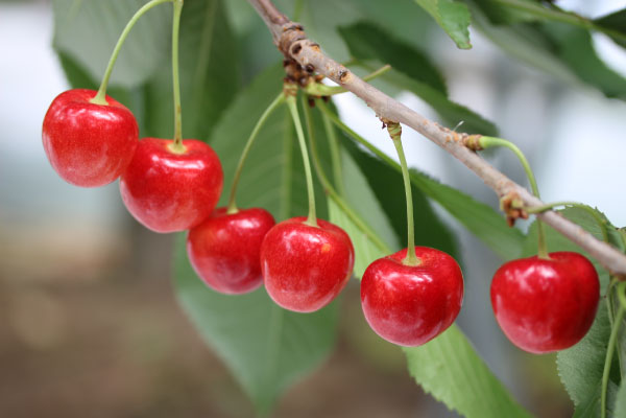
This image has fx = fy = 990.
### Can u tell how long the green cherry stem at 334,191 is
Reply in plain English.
About 5 centimetres.

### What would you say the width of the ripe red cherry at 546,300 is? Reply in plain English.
My estimate is 2 centimetres.

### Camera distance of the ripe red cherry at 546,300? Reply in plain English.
Somewhere near 19 centimetres.

